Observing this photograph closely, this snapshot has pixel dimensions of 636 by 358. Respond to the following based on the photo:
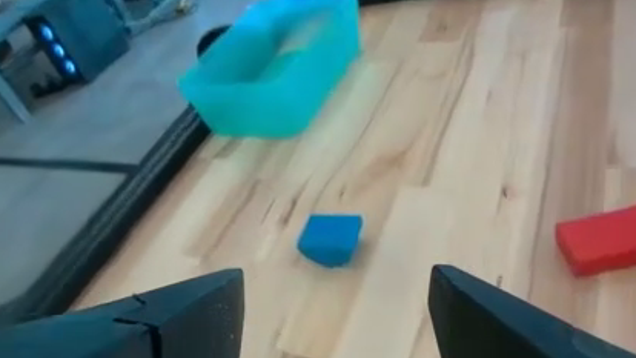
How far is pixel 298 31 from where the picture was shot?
604 mm

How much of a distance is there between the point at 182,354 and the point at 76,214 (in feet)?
7.680

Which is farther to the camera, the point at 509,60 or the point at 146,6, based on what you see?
the point at 146,6

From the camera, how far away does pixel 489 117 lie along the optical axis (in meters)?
0.410

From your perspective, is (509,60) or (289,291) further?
(509,60)

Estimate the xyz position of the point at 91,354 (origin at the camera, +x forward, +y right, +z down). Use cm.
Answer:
(4.9, -2.3, 1.8)

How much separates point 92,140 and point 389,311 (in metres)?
2.733

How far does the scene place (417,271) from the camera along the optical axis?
0.316 meters

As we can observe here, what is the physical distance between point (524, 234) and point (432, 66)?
23.0cm

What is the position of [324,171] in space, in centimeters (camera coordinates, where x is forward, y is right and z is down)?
(42.1, 0.5, -0.6)

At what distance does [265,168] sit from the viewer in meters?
0.449

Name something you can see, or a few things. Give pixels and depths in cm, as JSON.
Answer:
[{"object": "blue cube", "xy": [329, 238], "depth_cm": 33.1}]

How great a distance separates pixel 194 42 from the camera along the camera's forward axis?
3.358 metres

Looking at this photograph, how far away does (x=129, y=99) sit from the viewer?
9.744 feet

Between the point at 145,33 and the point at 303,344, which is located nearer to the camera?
the point at 303,344

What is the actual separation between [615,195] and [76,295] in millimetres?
397

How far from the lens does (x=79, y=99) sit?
10.544 ft

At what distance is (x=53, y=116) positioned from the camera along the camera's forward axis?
313.9 cm
